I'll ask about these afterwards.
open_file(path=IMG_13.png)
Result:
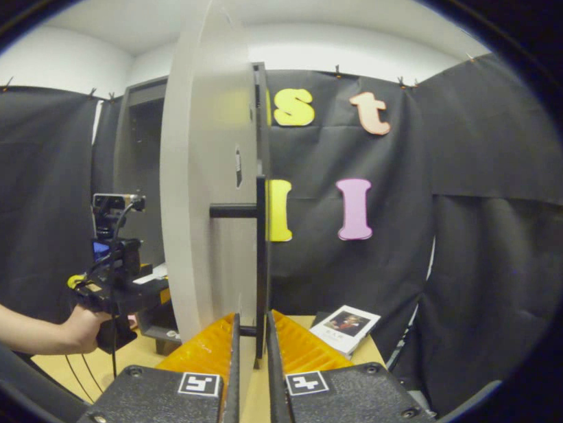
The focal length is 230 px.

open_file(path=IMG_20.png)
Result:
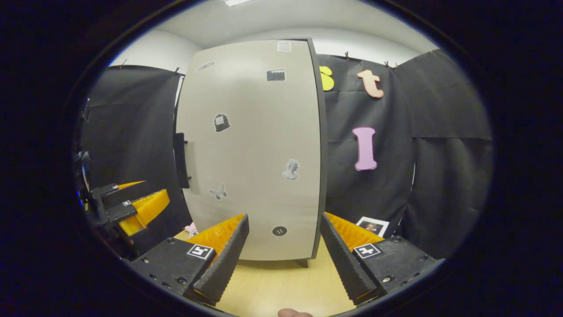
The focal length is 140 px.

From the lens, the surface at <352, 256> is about seven centimetres away.
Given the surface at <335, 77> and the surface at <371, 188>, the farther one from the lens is the surface at <335, 77>.
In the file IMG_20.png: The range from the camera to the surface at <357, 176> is seventy centimetres.
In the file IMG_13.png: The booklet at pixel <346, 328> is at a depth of fifty-six centimetres.
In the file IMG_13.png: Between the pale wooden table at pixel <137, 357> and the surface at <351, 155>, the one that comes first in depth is the pale wooden table at pixel <137, 357>.
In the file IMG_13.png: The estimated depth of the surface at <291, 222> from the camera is ninety-three centimetres.
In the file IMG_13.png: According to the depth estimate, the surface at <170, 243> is thirteen centimetres from the camera.
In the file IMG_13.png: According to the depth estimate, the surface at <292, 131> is ninety-nine centimetres from the camera.
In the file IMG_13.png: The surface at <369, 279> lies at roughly ninety centimetres from the camera.
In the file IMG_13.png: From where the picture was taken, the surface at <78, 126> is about seventy-six centimetres away.
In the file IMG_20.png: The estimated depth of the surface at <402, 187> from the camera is sixty-three centimetres.
